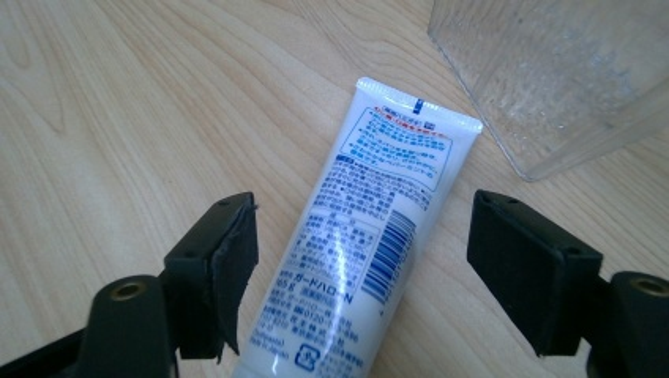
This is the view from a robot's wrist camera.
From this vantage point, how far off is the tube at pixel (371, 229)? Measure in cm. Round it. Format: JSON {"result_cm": 12}
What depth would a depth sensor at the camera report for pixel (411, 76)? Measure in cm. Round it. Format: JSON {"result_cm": 17}
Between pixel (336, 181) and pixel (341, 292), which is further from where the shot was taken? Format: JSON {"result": "pixel (336, 181)"}
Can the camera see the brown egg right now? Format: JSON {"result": false}
